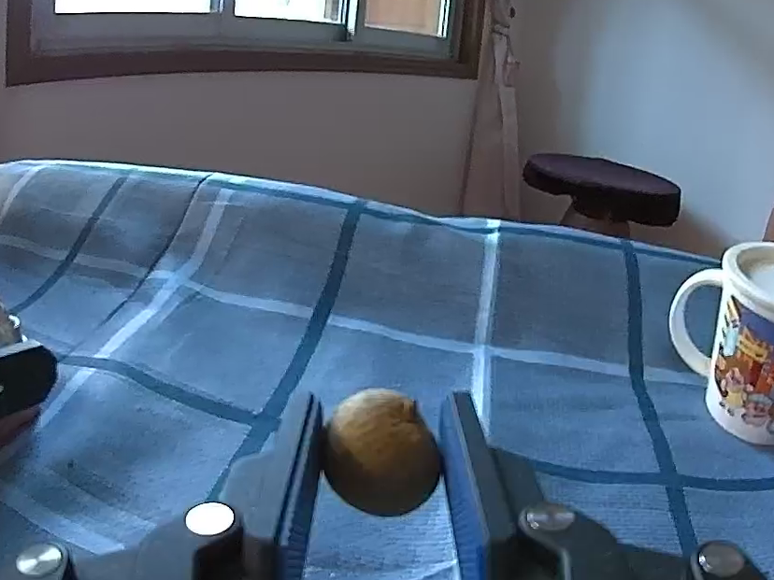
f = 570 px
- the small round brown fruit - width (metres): 0.023
